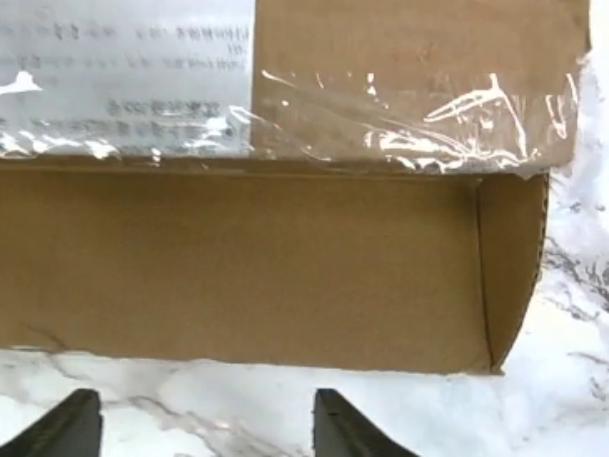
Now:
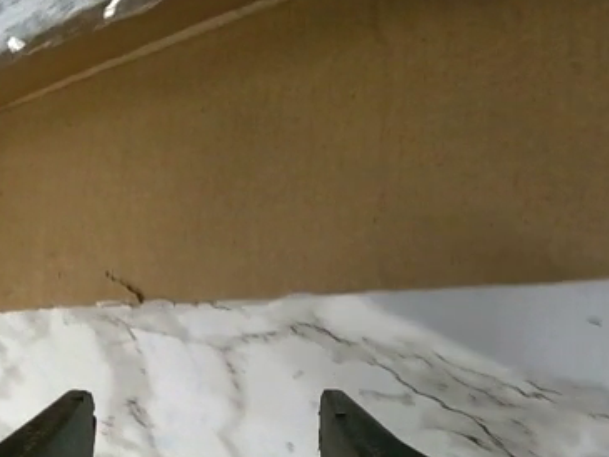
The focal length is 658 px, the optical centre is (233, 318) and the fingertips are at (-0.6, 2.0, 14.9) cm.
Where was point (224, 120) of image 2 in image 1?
[152, 236]
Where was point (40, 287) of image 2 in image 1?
out of view
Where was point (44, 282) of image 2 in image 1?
out of view
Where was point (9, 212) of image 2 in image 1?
out of view
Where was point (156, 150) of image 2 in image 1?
[86, 242]
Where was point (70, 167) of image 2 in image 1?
out of view
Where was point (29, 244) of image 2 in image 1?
out of view
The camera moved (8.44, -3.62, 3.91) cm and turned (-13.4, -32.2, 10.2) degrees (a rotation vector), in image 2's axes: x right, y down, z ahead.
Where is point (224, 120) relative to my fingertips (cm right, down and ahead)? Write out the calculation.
Same point in image 1: (152, 236)
Lens distortion: small
Without the rotation = (152, 236) rotated by (13.4, 32.2, -10.2) degrees = (517, 34)
Parallax in x = 517 − 224 = 293 px
Pixels from centre = 517 − 233 = 284 px
Depth = (focal length × move right − pixels from centre × move ahead) ÷ parallax = (658 × 8.44 − 284 × 3.91) ÷ 293 = (5553.52 − 1110.44) ÷ 293 = 4443.08 ÷ 293 = 15.2 cm
Right of the camera = (x − centre x) × depth ÷ focal length = (224 − 233) × 15.2 ÷ 658 = -0.2 cm
Down from the camera = (y − centre y) × depth ÷ focal length = (120 − 318) × 15.2 ÷ 658 = -4.6 cm
Offset = (right, down, depth) − fingertips = (-0.2, -4.6, 15.2) − (-0.6, 2.0, 14.9) = (0.4, -6.6, 0.3) cm
Between the fingers? no
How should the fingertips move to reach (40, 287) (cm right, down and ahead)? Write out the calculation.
Same point in image 1: out of view, so can't triangulate
Estimated depth ≈ 18.8 cm
Right of the camera = (x − centre x) × depth ÷ focal length = (40 − 233) × 18.8 ÷ 658 = -5.5 cm
Down from the camera = (y − centre y) × depth ÷ focal length = (287 − 318) × 18.8 ÷ 658 = -0.9 cm
Offset = (right, down, depth) − fingertips = (-5.5, -0.9, 18.8) − (-0.6, 2.0, 14.9) = (-4.9, -2.9, 3.9) cm
Between the fingers? no
